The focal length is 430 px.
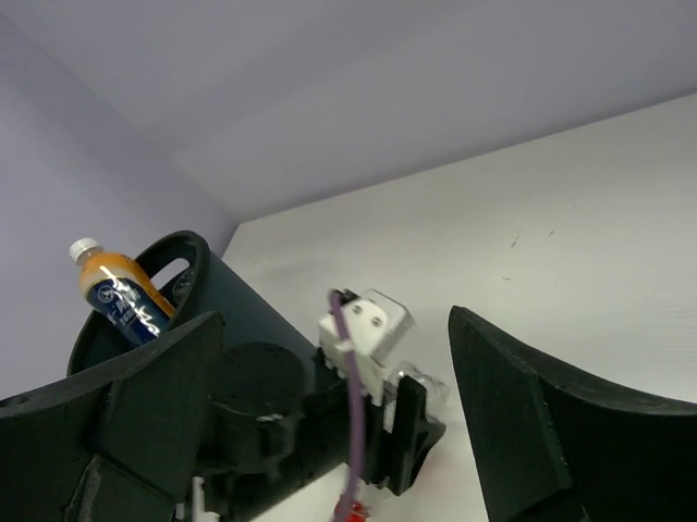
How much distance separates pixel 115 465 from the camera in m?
0.08

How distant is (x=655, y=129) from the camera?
1.689 ft

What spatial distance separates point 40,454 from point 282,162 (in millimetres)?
779

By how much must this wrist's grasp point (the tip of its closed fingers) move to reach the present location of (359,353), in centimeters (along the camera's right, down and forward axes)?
(1.1, 4.0, 13.4)

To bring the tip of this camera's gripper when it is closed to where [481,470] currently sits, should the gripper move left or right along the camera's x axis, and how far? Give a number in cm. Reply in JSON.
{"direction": "right", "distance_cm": 4.1}

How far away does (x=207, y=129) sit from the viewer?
2.598 ft

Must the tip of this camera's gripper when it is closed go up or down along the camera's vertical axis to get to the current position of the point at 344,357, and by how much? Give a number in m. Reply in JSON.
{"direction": "down", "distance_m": 0.043}

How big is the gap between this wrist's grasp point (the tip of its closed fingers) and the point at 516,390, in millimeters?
72

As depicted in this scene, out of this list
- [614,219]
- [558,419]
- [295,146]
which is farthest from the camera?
[295,146]

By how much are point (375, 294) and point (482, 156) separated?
45.3 cm

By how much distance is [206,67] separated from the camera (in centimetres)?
67.9

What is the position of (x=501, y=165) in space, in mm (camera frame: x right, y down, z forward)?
(220, -144, 627)

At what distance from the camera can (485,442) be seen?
0.11 meters

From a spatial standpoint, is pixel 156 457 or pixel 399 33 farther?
pixel 399 33

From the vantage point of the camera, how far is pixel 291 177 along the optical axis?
0.83m

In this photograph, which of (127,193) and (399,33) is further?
(127,193)

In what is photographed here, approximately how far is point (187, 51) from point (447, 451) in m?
0.67

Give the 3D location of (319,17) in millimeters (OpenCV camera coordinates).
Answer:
(-41, -325, 564)

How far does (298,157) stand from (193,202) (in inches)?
12.16

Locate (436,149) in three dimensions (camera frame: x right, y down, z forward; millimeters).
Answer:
(136, -182, 683)

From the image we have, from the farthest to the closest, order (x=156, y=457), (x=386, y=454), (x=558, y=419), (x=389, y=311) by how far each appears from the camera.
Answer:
(x=386, y=454)
(x=389, y=311)
(x=156, y=457)
(x=558, y=419)

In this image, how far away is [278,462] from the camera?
0.855 feet

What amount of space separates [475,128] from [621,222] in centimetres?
25.2

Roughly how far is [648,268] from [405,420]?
29.8 centimetres

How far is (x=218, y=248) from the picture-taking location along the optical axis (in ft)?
3.24

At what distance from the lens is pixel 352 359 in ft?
0.93
